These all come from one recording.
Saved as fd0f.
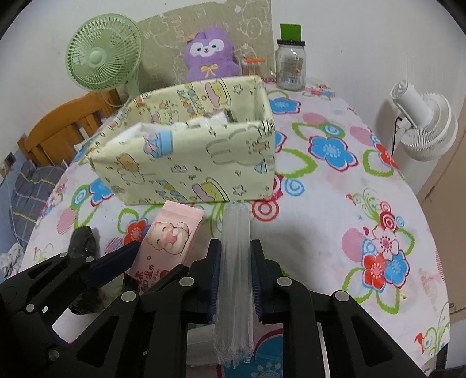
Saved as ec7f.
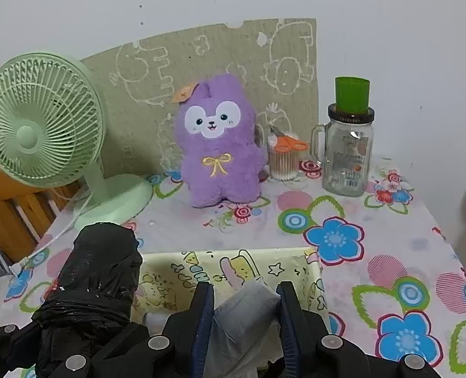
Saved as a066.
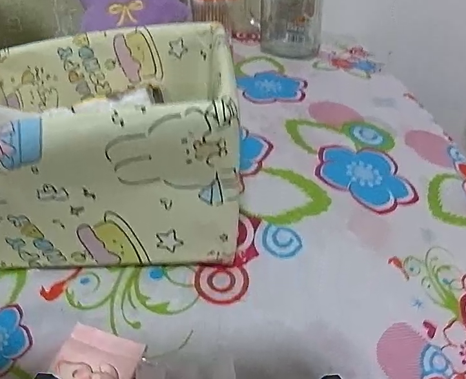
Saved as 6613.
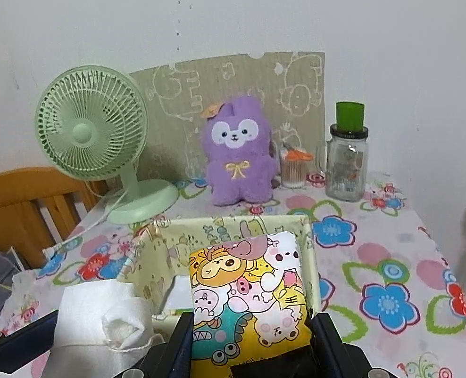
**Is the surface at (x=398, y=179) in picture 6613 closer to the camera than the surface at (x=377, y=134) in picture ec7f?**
No

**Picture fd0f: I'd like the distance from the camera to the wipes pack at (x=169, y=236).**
137 millimetres

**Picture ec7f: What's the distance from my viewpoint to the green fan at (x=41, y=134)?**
299 millimetres

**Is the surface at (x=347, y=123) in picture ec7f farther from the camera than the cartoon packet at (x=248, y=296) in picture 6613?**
Yes

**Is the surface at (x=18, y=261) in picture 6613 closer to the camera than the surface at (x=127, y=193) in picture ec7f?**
No

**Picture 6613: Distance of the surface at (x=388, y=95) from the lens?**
559 millimetres

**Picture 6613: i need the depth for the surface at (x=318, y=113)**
606 millimetres

